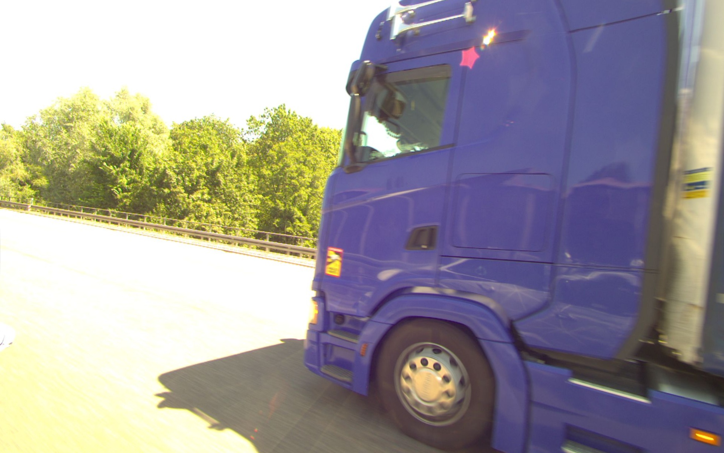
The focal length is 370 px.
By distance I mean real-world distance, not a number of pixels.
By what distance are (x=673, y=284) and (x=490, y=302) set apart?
1.03 meters

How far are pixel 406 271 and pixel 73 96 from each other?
49.4 metres

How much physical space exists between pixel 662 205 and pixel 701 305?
22.2 inches

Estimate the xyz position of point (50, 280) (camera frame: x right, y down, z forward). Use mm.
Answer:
(-6012, 808, 7152)

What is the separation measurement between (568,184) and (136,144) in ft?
131

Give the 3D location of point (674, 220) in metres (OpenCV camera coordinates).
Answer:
(1.79, -0.09, 2.15)

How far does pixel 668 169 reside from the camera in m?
2.17

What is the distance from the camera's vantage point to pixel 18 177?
172ft

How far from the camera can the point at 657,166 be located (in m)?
2.20

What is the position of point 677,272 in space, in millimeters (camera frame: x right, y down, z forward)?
(1797, 198, 2129)

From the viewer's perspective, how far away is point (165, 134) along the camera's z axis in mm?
40943

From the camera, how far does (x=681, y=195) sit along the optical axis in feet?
6.99

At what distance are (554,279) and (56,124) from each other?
47696 millimetres

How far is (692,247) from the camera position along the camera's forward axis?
2.07 metres

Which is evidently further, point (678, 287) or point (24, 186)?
point (24, 186)

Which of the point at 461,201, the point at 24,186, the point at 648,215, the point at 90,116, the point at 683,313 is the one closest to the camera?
the point at 683,313

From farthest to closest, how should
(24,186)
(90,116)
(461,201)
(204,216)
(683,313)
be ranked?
(24,186) → (90,116) → (204,216) → (461,201) → (683,313)

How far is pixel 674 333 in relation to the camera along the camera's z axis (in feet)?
6.87

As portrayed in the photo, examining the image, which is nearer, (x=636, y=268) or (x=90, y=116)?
(x=636, y=268)

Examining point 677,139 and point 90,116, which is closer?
point 677,139

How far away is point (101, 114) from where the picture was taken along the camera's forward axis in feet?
127

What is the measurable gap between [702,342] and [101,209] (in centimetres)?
4050

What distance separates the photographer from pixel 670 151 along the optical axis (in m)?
2.17
